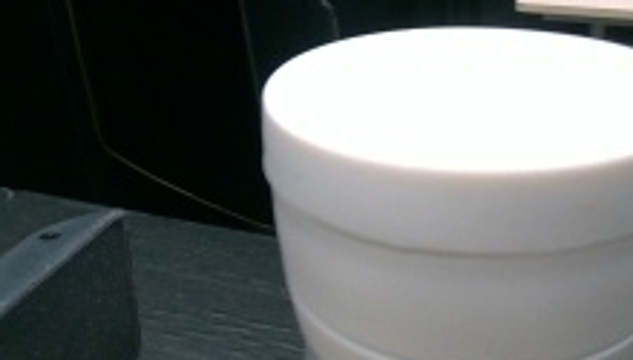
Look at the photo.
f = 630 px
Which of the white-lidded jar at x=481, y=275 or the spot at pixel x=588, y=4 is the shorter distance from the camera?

white-lidded jar at x=481, y=275

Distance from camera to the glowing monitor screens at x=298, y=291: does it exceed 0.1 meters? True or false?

Not found

